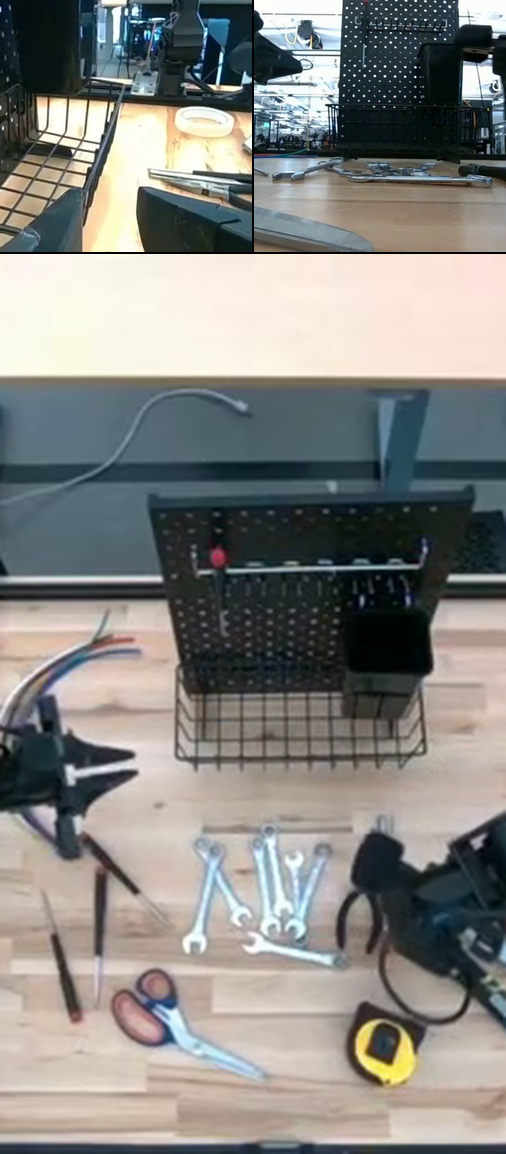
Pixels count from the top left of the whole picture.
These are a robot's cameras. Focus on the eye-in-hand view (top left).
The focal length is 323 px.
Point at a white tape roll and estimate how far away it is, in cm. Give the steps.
Pixel: (208, 122)
Endpoints: (174, 118), (233, 125)
Span in the image = √((233 − 174)² + (125 − 118)²) = 59 px
True span ≈ 10.1 cm
Distance from the camera = focal length × true span ÷ span in the image = 323 × 10.1 ÷ 59 = 55.3 cm
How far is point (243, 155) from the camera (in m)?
0.494
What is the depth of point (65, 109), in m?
0.656
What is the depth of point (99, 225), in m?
0.357
